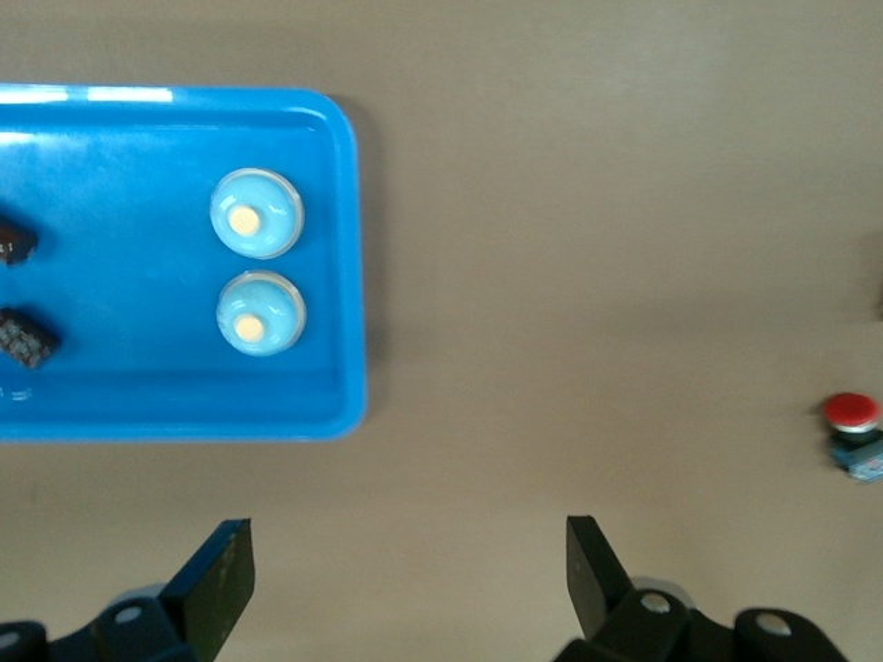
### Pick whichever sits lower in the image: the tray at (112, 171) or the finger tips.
the finger tips

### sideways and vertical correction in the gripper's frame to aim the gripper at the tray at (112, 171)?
left by 0.232 metres, then up by 0.152 metres

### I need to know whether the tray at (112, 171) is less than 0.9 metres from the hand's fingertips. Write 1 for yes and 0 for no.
1

